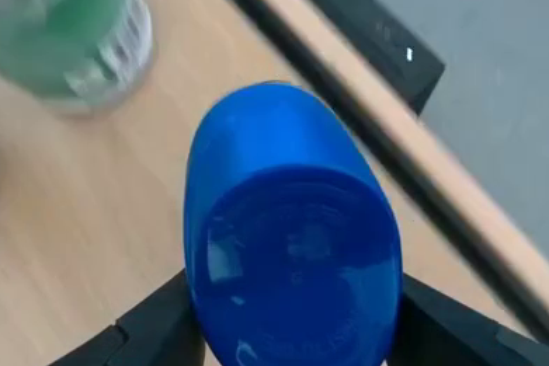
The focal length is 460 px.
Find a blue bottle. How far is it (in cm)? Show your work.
Pixel: (291, 281)
Edges: (184, 243), (400, 243)
Size in pixels = 400 - 184 = 216 px
Physical size ≈ 3.7 cm
Distance = focal length · physical size / size in pixels = 460 · 3.7 / 216 = 7.9 cm
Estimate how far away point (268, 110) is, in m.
0.091
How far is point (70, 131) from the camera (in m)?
0.197
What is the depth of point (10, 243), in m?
0.193
